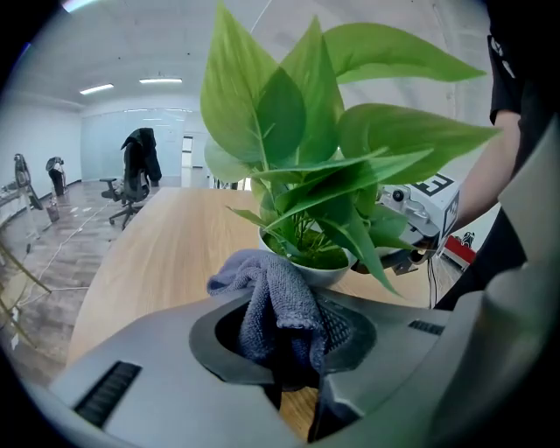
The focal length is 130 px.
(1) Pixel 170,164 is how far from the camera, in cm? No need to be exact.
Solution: Approximately 342 centimetres
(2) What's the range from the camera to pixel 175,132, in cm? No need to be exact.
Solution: Approximately 311 centimetres
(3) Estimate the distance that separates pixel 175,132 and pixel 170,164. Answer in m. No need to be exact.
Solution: Approximately 1.09 metres
